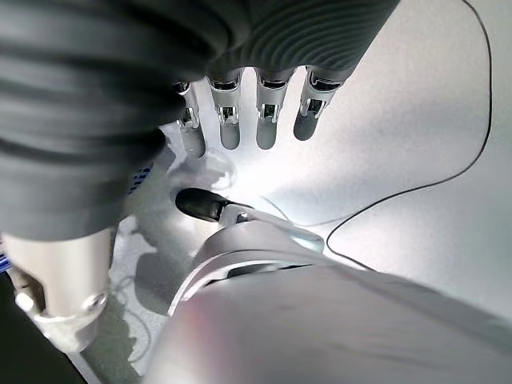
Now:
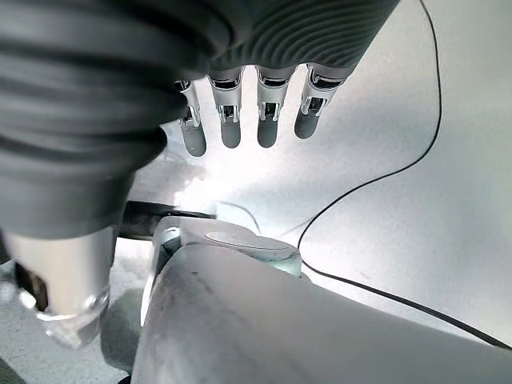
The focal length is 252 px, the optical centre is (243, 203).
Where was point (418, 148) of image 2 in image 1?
[463, 160]
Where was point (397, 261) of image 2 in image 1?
[427, 268]
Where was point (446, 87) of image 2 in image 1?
[500, 100]
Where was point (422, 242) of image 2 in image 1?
[457, 252]
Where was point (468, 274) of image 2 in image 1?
[502, 289]
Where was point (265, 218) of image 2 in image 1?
[301, 215]
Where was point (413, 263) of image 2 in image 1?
[444, 272]
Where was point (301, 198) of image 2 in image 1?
[337, 199]
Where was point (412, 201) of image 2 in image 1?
[450, 211]
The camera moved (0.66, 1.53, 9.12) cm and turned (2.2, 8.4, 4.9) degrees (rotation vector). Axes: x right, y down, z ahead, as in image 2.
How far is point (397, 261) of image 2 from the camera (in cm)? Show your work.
Same point in image 1: (427, 268)
Lens distortion: small
Corrected for the turn = (427, 268) rotated by (-2.2, -8.4, -4.9) degrees = (382, 259)
Disparity in x = 382 - 397 = -15 px
Pixels from centre = 382 - 243 = 139 px
Depth = (focal length × move right - pixels from centre × move ahead) / disparity = (252 × 0.66 - 139 × 9.12) / (-15) = (166.32 - 1267.68) / (-15) = -1101.36 / (-15) = 73.4 cm
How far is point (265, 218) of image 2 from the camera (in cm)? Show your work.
Same point in image 1: (301, 215)
Lens distortion: small
Corrected for the turn = (301, 215) rotated by (-2.2, -8.4, -4.9) degrees = (264, 221)
Disparity in y = 221 - 218 = 3 px, too small to triangulate
Estimated depth ≈ 65.0 cm
